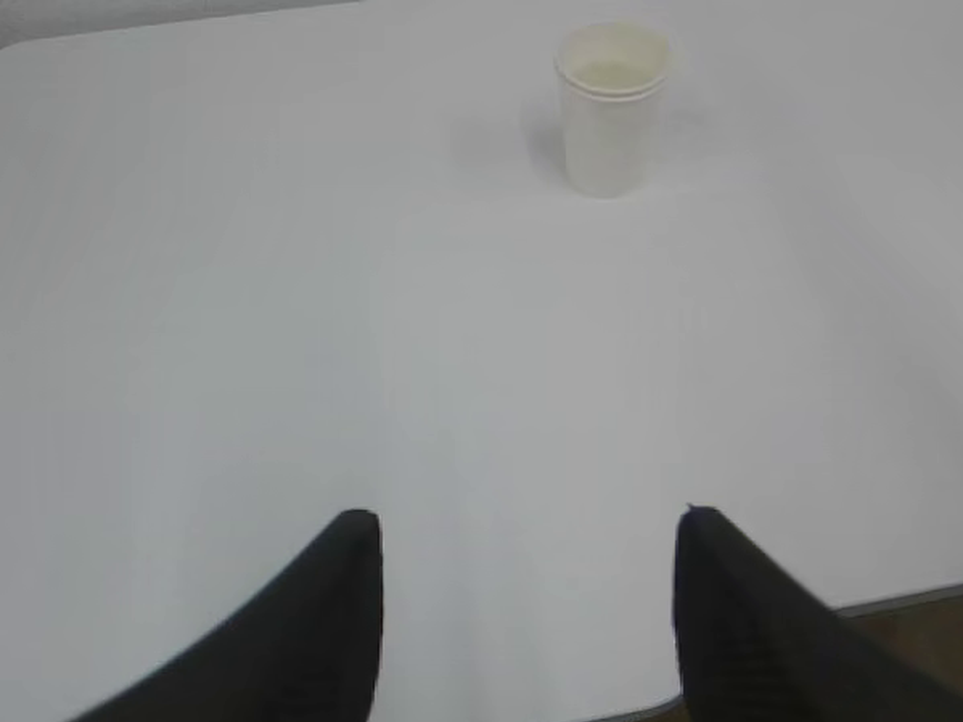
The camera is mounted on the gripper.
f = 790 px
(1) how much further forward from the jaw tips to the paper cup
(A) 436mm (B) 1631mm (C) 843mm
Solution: A
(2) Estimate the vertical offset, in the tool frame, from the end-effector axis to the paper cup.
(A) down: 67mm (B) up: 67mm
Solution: B
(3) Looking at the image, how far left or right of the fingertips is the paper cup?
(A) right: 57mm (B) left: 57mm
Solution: A
